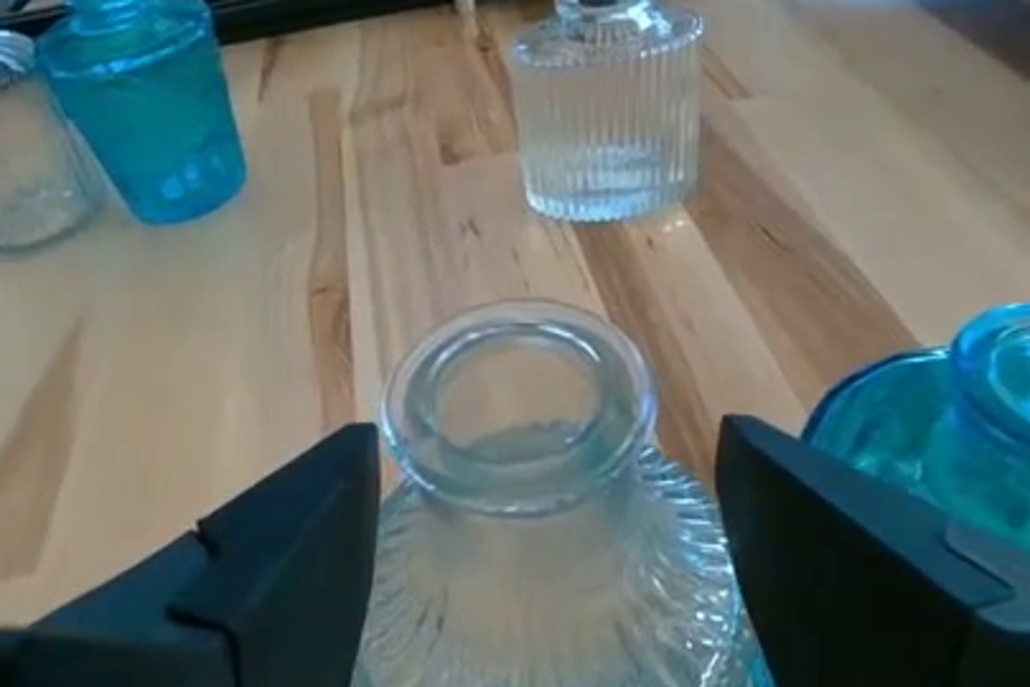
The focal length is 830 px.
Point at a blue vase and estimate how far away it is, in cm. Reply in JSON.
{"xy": [128, 54], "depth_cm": 31.1}
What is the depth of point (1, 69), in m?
0.32
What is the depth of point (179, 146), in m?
0.34
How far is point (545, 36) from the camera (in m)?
0.29
